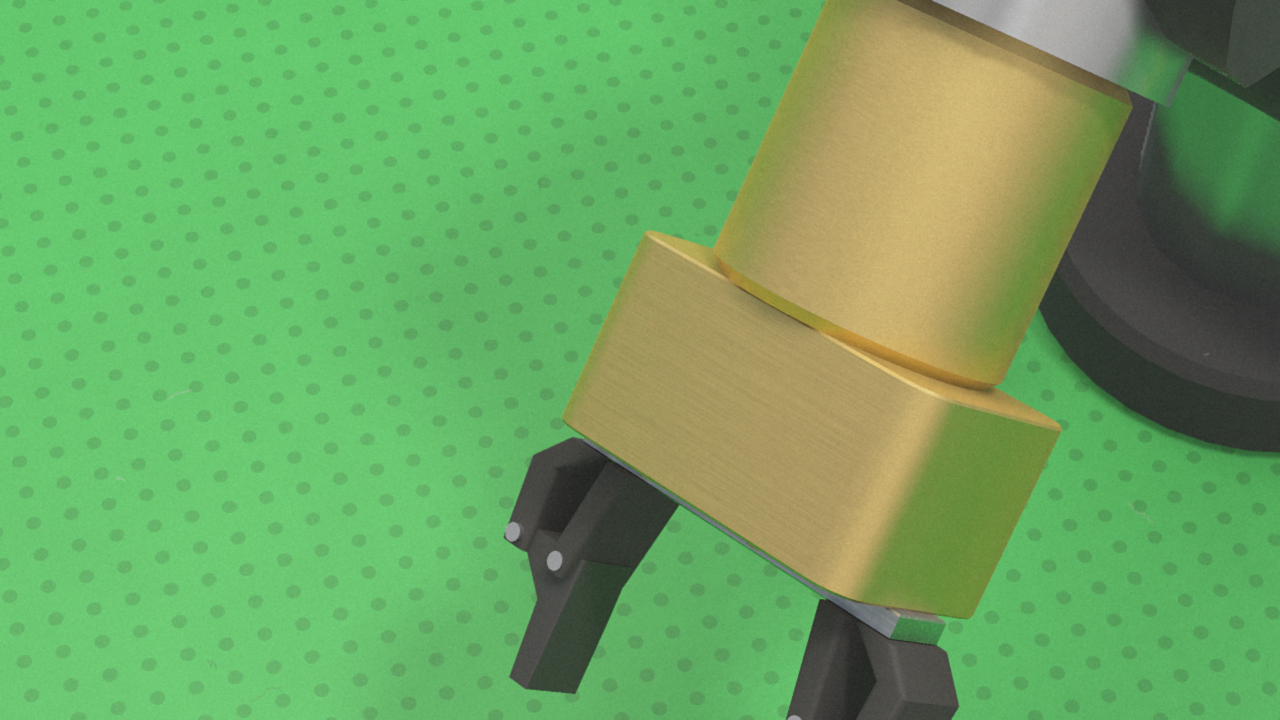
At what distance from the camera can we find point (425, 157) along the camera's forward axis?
3.053ft

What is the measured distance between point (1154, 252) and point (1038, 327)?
47mm

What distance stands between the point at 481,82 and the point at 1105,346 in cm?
22.6

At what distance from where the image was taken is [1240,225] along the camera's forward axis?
834 millimetres

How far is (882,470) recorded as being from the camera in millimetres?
595

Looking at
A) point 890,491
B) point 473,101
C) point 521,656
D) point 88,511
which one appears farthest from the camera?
point 473,101

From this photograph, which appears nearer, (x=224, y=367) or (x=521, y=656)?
(x=521, y=656)

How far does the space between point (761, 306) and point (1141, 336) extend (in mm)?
264

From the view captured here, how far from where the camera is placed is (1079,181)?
61.3 cm

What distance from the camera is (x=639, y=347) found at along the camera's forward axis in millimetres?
638

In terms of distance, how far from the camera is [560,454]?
0.671 meters

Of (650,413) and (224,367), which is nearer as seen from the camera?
(650,413)

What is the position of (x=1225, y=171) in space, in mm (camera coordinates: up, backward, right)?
(53, -821, 166)

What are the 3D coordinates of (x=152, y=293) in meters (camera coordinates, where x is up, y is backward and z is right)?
(0.021, -0.898, -0.151)

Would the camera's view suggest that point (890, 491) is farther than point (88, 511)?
No

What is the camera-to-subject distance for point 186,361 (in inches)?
34.79

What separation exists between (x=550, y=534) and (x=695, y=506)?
63mm

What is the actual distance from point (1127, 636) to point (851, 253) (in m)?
0.270

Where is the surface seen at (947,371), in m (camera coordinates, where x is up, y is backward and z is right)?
(-0.002, -0.611, 0.065)

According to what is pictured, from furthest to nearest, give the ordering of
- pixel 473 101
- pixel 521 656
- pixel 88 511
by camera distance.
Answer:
pixel 473 101
pixel 88 511
pixel 521 656

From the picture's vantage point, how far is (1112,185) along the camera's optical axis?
884 mm

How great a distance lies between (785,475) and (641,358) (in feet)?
0.160

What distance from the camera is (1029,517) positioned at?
0.857m
